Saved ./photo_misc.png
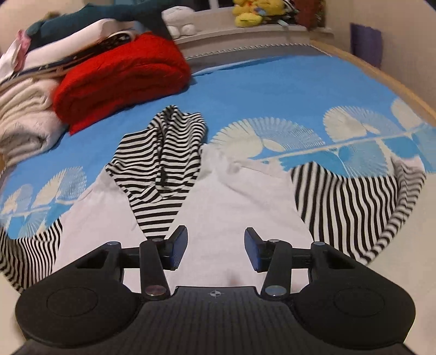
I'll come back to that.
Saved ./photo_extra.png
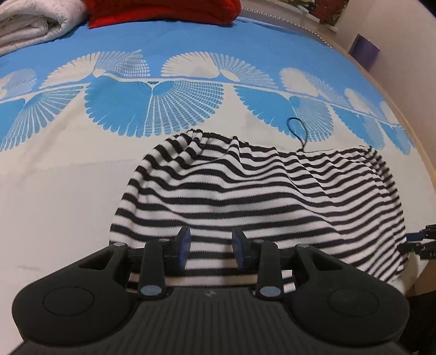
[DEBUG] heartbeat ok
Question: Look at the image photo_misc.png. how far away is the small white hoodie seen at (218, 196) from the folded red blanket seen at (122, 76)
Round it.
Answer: ~57 centimeters.

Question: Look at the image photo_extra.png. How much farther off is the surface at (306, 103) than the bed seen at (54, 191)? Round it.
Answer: ~23 centimeters.

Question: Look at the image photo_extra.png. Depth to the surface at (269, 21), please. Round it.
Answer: ~83 centimeters.

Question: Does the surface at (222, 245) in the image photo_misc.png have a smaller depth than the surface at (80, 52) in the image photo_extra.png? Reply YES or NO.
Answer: YES.

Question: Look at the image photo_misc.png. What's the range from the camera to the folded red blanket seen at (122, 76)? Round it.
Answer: ~60 centimeters.

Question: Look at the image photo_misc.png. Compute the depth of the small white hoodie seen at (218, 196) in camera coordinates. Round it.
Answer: ~37 centimeters.

